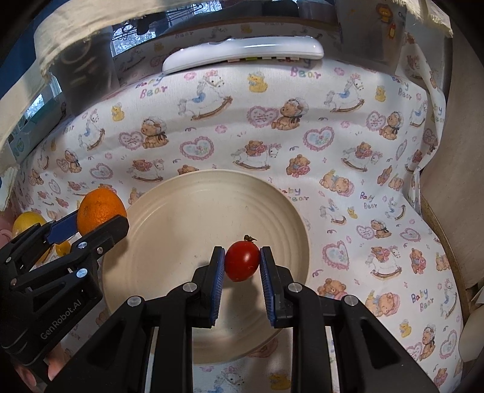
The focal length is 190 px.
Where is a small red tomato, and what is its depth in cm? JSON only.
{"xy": [242, 255], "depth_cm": 11.3}
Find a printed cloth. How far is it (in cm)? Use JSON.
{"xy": [343, 138], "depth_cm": 17.5}
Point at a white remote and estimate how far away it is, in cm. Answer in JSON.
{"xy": [232, 49], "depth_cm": 10.8}
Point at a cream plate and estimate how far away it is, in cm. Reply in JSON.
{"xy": [195, 212], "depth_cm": 19.3}
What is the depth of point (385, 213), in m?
0.21
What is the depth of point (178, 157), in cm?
19.1
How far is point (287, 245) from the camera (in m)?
0.15
